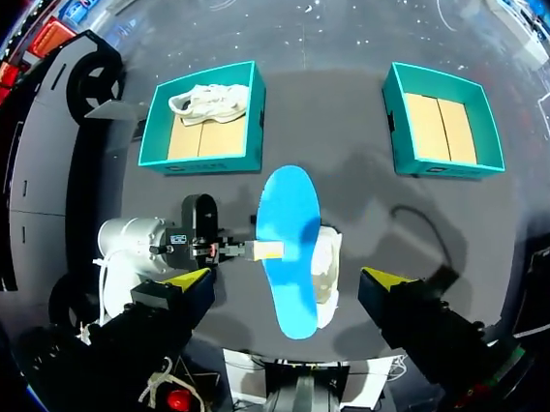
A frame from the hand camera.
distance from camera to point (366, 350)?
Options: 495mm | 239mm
495mm
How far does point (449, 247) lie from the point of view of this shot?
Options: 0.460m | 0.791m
0.460m
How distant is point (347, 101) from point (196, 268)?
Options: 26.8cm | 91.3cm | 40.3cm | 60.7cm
60.7cm
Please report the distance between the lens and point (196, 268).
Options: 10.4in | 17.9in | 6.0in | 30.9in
10.4in
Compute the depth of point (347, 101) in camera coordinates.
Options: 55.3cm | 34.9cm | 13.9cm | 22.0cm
55.3cm
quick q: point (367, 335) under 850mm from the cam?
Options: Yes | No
Yes
